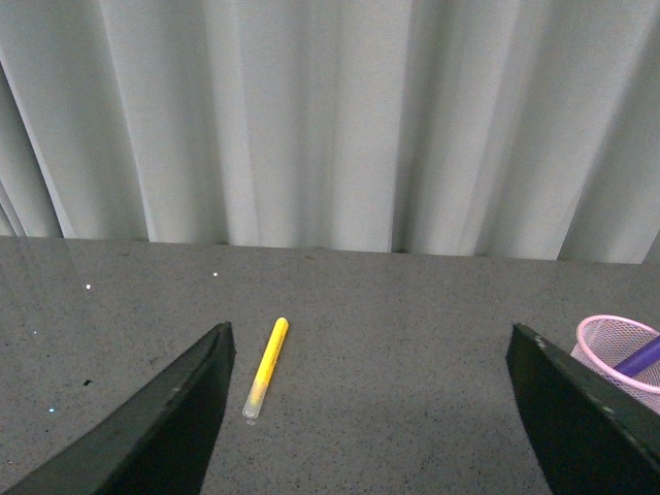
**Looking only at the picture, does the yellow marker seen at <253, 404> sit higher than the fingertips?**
No.

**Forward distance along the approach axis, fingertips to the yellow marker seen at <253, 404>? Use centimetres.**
19.4 cm forward.

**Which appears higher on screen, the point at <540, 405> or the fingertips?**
The fingertips are higher in the frame.

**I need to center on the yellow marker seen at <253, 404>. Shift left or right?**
The yellow marker seen at <253, 404>? left.

